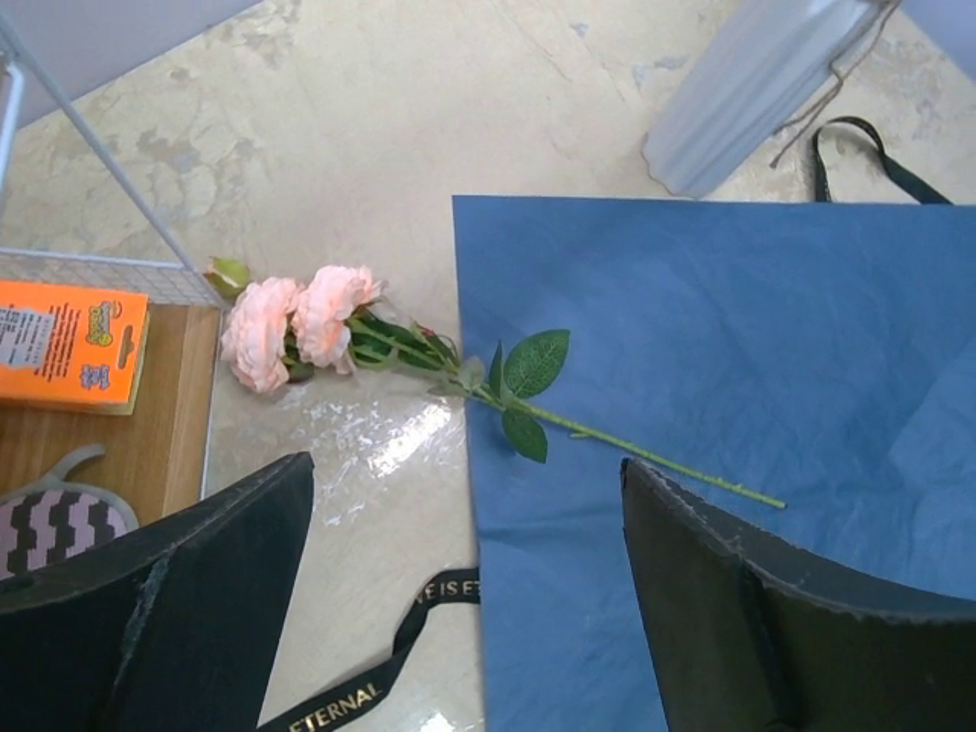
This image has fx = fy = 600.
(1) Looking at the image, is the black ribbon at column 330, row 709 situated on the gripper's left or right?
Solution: left
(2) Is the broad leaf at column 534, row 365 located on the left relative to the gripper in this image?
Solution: nope
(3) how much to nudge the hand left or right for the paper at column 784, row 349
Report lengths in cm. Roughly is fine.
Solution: 26 cm to the right
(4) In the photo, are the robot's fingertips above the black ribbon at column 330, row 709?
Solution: yep
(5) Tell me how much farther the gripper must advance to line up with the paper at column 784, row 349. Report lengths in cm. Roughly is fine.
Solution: ~27 cm
